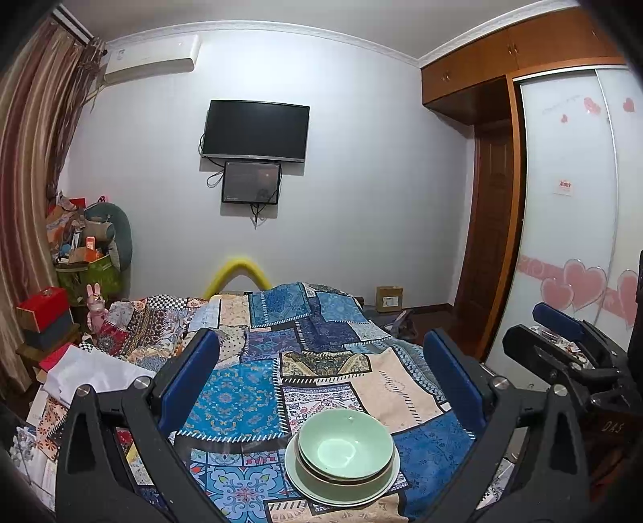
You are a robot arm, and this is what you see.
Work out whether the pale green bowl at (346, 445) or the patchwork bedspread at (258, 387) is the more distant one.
the patchwork bedspread

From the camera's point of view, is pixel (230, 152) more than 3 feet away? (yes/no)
yes

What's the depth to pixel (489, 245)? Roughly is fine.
6 feet

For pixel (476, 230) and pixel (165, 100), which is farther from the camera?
pixel (476, 230)

